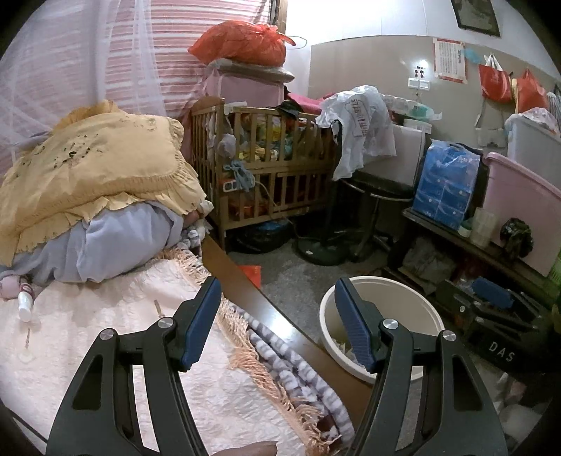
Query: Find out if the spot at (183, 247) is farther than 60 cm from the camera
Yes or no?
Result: no
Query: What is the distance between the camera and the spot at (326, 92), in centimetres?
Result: Maybe 172.1 cm.
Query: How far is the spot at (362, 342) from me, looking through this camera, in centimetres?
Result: Maybe 7.7 cm.
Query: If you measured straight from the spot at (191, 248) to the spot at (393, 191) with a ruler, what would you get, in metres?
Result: Looks like 1.000 m.
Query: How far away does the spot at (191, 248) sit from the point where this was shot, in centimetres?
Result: Roughly 47.8 cm.
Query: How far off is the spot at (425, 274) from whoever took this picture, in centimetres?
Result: That's 87.5 cm.
